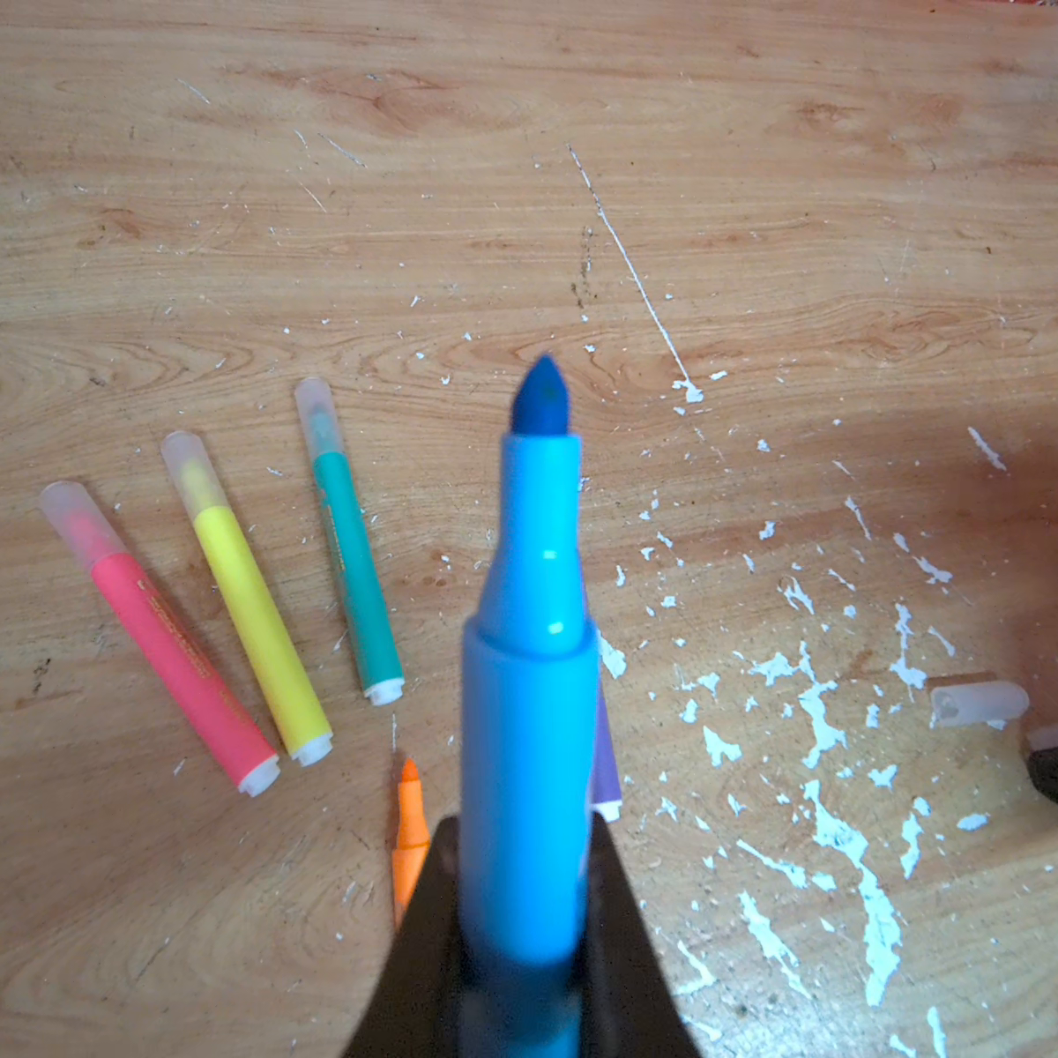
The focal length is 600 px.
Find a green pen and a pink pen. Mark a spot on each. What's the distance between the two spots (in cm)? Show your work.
Green pen: pixel (326, 450), depth ≈ 25.2 cm
Pink pen: pixel (232, 736), depth ≈ 20.4 cm
Gap in the image plane ≈ 9.8 cm
Depth gap = 25.2 - 20.4 = 4.8 cm
Straight-line distance = √(gap in the image plane² + depth gap²) = √(9.8² + 4.8²) = 10.9 cm
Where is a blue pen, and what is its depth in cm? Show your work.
Position in the image: (532, 637)
Opposite edges: (462, 702), (597, 707)
Size in pixels = √((597 - 462)² + (707 - 702)²) = 135 px
Physical size ≈ 1.4 cm
Distance = focal length × physical size / size in pixels = 600 × 1.4 / 135 = 6.2 cm
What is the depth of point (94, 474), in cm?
24.4
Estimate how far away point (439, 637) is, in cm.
24.2
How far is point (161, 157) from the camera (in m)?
0.314
